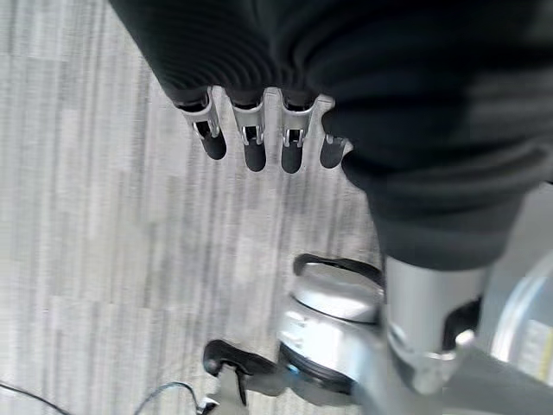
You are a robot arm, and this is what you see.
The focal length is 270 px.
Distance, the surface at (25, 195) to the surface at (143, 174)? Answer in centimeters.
22.7 cm.
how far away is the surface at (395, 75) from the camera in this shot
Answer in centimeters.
5.1 cm.
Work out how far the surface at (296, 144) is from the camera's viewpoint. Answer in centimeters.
17.6 cm.
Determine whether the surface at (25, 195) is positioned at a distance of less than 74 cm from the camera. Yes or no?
Yes.
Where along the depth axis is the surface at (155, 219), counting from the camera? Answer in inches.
20.9 in.
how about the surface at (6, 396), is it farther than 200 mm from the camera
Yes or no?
Yes.
